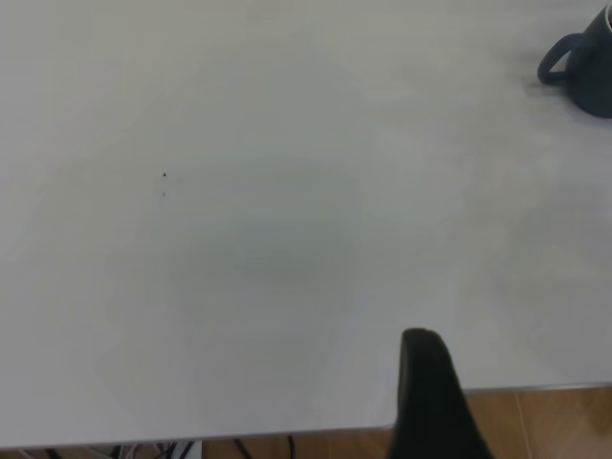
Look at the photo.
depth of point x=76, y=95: 584 mm
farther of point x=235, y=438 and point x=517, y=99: Point x=517, y=99
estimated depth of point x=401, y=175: 548 mm
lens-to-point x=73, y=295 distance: 492 mm
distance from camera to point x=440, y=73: 603 mm
